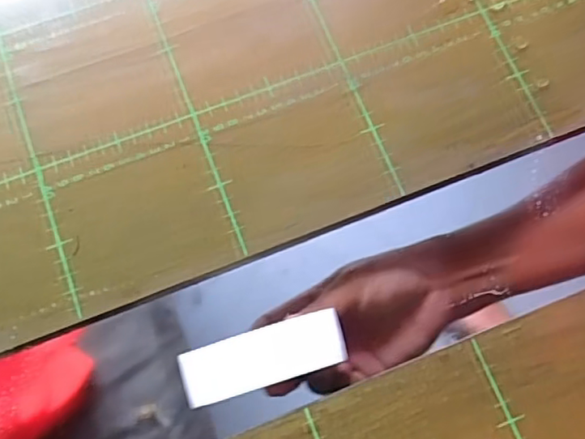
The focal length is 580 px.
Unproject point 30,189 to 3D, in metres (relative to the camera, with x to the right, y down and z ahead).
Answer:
(-0.160, -0.019, 0.357)

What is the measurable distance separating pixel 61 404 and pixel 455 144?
0.711 metres

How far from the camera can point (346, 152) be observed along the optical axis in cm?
36.4

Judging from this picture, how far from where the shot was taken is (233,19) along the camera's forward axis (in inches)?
15.27

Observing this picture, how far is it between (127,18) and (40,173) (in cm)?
11.8

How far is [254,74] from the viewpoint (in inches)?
14.87

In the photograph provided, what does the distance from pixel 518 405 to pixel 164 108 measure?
275 millimetres

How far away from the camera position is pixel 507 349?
12.99 inches

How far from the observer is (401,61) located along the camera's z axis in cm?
38.0

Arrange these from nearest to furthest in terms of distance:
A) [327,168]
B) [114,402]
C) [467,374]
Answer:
[467,374], [327,168], [114,402]

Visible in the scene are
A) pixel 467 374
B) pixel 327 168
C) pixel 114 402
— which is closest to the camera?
pixel 467 374

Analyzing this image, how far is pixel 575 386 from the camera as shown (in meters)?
0.325

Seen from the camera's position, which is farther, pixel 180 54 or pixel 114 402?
pixel 114 402

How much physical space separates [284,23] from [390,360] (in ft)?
0.765

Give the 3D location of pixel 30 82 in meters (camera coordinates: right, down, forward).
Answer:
(-0.169, -0.088, 0.376)

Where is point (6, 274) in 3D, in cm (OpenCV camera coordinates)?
(-16.7, 3.3, 34.3)

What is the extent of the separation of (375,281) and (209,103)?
155mm

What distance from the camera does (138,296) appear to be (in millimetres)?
340

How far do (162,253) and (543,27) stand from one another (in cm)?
28.7

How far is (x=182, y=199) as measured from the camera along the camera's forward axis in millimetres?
357

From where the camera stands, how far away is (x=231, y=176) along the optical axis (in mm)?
360

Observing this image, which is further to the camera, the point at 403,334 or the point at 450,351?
the point at 403,334
